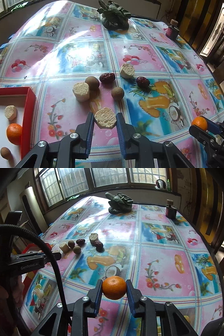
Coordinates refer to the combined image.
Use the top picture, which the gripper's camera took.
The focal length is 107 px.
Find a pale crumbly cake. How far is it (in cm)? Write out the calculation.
Position in the image: (105, 120)
Edge pixels: (97, 125), (114, 113)
Size in pixels = sqrt((114 - 97)^2 + (125 - 113)^2) = 21 px
True size: about 2.3 cm
Distance = focal length * true size / size in pixels = 107 * 2.3 / 21 = 11.7 cm
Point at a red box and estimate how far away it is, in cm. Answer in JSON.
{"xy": [28, 109], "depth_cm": 14.2}
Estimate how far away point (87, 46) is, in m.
0.270
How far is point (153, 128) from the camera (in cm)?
15.9
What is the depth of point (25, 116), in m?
0.127
